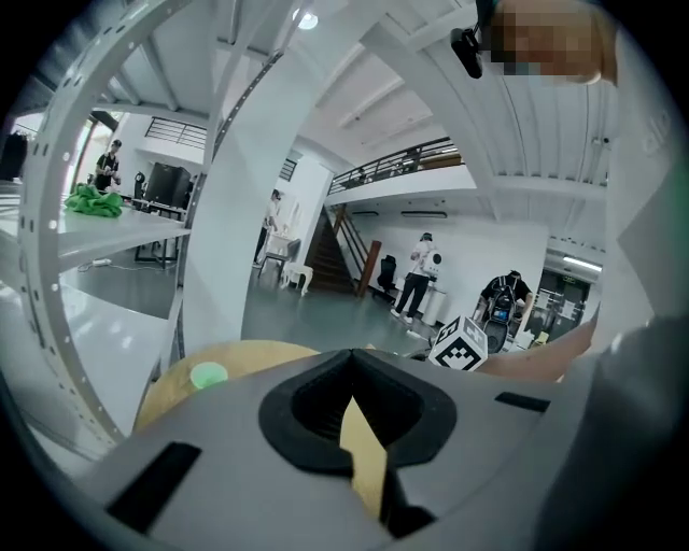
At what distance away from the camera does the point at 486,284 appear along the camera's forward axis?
8.563 ft

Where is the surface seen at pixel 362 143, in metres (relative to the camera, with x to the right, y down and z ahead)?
(0.612, -5.408, 5.778)

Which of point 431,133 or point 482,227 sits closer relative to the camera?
point 482,227

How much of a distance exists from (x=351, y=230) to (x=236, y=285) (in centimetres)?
452.6

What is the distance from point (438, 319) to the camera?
3230 millimetres

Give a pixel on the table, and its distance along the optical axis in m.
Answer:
(247, 355), 0.421 m

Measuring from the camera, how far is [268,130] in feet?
1.341

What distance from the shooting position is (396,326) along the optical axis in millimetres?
2526

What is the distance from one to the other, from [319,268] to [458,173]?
3.234m

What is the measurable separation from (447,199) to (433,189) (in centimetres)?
82.8

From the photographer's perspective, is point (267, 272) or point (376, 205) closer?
point (267, 272)

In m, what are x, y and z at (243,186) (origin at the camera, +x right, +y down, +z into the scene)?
(-0.330, -0.272, 0.431)

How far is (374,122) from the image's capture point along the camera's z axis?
15.161 feet

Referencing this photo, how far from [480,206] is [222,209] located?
158.56 inches

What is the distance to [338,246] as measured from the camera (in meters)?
4.466

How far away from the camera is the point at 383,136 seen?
16.593 feet

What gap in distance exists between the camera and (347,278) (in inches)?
156.04

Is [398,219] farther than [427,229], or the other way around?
[398,219]
